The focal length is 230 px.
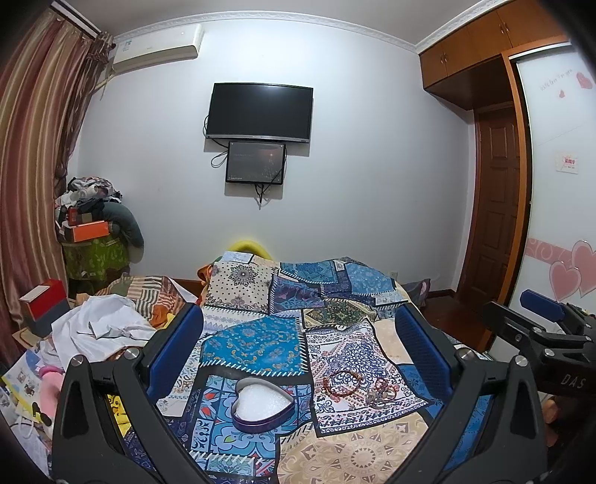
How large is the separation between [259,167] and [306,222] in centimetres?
52.4

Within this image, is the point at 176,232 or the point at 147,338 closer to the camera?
the point at 147,338

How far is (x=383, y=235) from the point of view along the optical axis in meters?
1.80

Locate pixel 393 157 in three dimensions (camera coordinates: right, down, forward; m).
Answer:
(0.769, -0.671, 1.666)

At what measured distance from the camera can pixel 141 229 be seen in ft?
4.90

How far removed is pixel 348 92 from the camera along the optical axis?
4.929ft

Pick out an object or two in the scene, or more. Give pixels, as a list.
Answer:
- wardrobe door (555, 209)
- small white sign (568, 163)

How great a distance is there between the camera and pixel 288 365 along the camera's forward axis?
16.31 inches

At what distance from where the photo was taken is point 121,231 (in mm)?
1304

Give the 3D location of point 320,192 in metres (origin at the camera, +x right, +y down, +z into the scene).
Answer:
(0.158, -0.347, 1.648)

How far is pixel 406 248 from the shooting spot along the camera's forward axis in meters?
1.86

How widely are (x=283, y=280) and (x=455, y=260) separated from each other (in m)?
2.05

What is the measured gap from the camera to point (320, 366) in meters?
0.41

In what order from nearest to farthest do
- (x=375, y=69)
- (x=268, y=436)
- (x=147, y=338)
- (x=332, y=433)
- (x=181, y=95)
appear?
(x=332, y=433)
(x=268, y=436)
(x=147, y=338)
(x=181, y=95)
(x=375, y=69)

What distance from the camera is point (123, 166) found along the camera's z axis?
4.466 ft

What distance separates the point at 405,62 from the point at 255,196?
1888 mm

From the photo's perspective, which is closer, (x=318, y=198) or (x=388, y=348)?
(x=388, y=348)

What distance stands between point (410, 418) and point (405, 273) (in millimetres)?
1895
